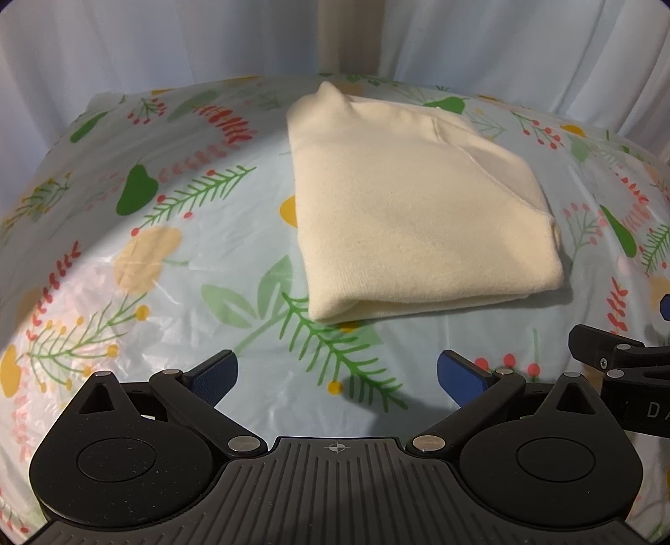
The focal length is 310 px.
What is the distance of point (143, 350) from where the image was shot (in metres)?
0.209

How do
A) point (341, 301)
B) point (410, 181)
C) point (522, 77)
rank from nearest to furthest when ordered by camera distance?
point (341, 301), point (410, 181), point (522, 77)

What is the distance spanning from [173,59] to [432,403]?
59.5cm

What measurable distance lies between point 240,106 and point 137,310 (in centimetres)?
28.9

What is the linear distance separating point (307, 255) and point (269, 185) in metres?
0.115

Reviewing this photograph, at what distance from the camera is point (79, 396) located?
0.219 feet

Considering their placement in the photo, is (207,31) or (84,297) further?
(207,31)

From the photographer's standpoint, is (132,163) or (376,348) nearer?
(376,348)

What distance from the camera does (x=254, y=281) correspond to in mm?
241

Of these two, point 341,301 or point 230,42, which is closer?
point 341,301

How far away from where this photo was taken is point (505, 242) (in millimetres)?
203

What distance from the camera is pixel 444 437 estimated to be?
0.208 ft

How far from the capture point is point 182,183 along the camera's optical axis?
0.298 metres

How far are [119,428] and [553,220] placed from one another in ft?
0.874

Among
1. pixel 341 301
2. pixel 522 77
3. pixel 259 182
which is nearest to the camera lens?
pixel 341 301

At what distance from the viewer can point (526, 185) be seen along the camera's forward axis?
0.776 feet

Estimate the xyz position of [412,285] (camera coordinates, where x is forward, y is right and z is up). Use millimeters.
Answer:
(199, 49, -5)

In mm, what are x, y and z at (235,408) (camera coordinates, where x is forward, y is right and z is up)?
(190, -67, -88)

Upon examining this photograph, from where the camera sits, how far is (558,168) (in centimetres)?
32.5

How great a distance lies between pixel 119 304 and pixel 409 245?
0.798 feet

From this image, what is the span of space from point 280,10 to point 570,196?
18.67 inches

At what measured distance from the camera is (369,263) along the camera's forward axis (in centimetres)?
20.4

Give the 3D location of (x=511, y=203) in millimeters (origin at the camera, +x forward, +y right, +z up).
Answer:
(211, 136, 57)
